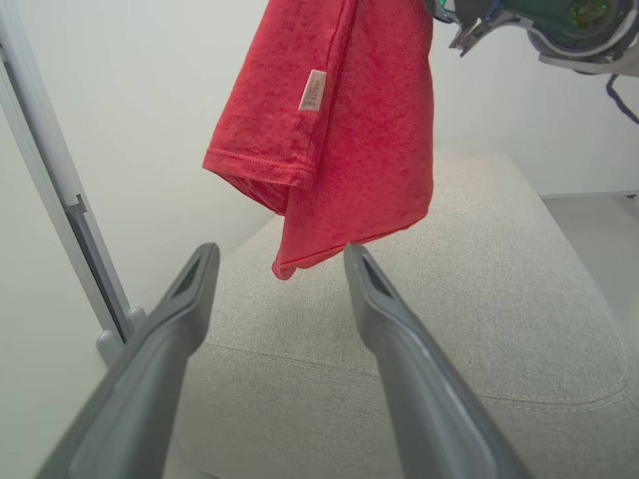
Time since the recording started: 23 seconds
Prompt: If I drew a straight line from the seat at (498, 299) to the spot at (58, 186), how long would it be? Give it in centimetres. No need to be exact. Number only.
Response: 70

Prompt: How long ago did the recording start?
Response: 23 seconds ago

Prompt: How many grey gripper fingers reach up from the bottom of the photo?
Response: Two grey gripper fingers reach up from the bottom.

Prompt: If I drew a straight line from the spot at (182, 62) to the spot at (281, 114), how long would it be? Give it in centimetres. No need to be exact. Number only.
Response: 73

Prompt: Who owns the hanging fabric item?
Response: The photo can't show who owns it.

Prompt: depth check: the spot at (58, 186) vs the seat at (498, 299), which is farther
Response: spot at (58, 186)

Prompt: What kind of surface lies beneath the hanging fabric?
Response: It is a pale, fabric-covered padded surface with a stitched seam.

